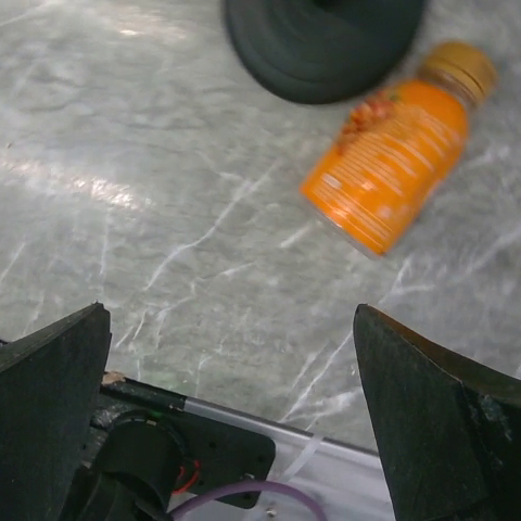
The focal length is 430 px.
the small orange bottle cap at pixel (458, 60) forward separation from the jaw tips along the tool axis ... 13.7 cm
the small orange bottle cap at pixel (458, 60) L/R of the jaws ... Right
